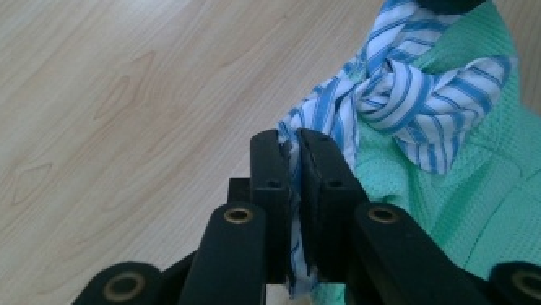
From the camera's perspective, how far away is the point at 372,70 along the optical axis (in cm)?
10.4

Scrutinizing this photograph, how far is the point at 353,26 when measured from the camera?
239mm

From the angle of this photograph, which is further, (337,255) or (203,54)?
(203,54)

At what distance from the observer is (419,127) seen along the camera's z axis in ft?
0.365

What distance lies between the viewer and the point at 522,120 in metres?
0.207

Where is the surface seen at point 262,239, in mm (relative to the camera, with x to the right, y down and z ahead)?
(-2, 16, 64)

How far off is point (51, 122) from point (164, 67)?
0.266 feet

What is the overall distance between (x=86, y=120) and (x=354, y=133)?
18.6 cm

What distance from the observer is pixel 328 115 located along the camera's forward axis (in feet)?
0.307

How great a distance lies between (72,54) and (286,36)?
0.494 feet

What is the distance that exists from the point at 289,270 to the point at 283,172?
0.081ft

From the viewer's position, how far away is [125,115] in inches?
8.60

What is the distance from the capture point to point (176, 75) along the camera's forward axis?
228mm

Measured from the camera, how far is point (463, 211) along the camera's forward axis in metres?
0.183

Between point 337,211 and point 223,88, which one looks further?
point 223,88

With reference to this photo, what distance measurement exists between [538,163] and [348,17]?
14.2 centimetres

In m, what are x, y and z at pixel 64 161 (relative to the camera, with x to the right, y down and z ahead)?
(-0.126, 0.006, 0.208)

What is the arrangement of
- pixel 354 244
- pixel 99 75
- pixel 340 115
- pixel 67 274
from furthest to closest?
pixel 99 75
pixel 67 274
pixel 340 115
pixel 354 244

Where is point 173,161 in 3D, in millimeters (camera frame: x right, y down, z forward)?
(-58, 5, 207)

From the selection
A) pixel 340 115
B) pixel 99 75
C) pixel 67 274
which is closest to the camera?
pixel 340 115

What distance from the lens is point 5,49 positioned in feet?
0.783

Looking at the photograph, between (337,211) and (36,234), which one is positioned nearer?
(337,211)

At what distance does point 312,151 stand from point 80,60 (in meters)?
0.216
